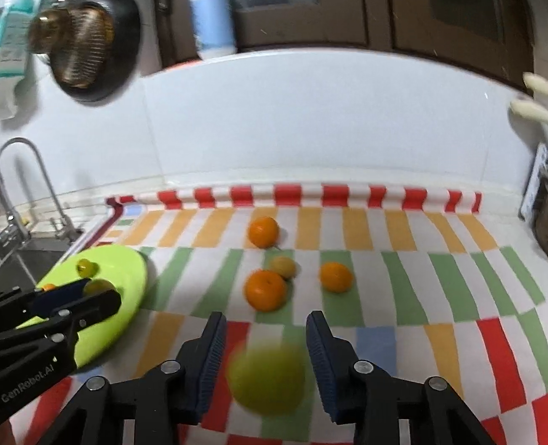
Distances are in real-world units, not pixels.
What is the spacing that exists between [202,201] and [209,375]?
0.39 meters

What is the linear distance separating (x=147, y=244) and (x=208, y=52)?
1.030 ft

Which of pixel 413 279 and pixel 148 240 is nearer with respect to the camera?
pixel 413 279

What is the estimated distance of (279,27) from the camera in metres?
0.34

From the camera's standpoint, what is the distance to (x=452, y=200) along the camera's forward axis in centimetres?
36.9

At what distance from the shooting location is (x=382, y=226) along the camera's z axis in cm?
35.8

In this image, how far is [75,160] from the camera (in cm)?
43.5

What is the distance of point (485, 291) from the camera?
0.753 ft

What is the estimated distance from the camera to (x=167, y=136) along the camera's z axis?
401 millimetres

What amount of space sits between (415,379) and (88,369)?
1.029ft

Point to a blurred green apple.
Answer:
(267,379)

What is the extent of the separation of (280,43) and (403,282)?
402mm

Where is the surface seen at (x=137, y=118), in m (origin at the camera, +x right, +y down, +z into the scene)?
(-0.236, -0.188, 0.383)

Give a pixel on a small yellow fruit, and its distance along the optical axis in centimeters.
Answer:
[283,266], 27.7 centimeters

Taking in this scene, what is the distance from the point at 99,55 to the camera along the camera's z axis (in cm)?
27.7

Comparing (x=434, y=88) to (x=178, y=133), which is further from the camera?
(x=178, y=133)

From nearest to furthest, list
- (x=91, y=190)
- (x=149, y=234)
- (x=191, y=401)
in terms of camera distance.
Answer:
(x=191, y=401) → (x=149, y=234) → (x=91, y=190)

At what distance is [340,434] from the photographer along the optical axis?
13.8cm

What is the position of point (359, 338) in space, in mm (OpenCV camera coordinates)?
(79, 104, 211)
